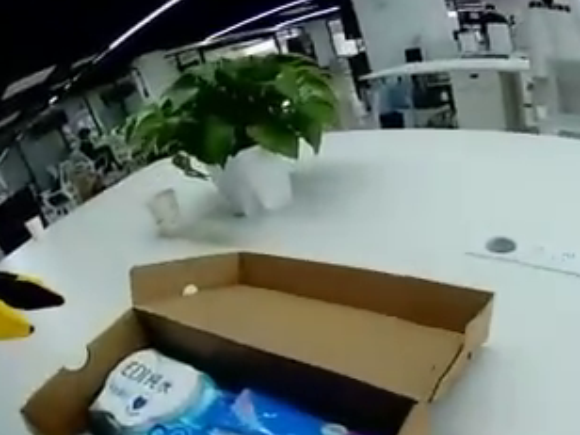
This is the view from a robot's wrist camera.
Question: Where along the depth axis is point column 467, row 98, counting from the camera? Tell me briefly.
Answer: The depth of point column 467, row 98 is 110.8 in.

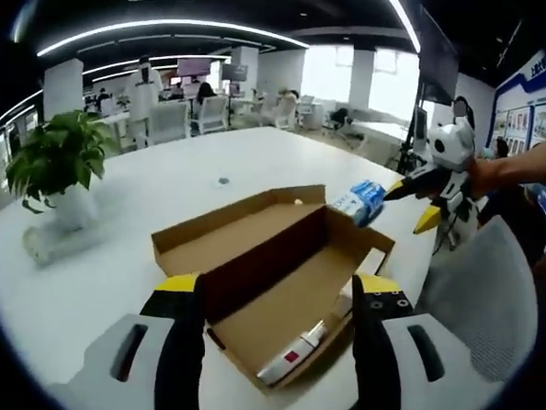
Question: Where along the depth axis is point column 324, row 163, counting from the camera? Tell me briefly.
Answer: The depth of point column 324, row 163 is 30.9 in.

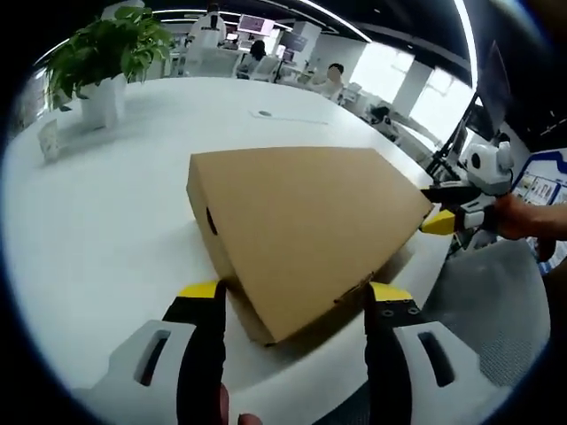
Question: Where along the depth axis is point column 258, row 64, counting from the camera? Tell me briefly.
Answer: The depth of point column 258, row 64 is 82.8 in.

